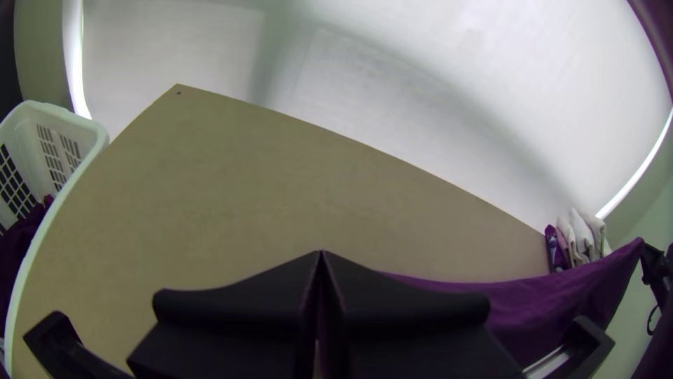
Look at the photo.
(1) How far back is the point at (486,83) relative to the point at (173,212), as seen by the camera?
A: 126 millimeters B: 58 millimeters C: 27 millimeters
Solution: A
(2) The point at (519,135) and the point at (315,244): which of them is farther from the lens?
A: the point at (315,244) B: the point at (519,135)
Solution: B
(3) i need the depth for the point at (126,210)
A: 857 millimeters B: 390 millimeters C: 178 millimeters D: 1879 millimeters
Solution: C
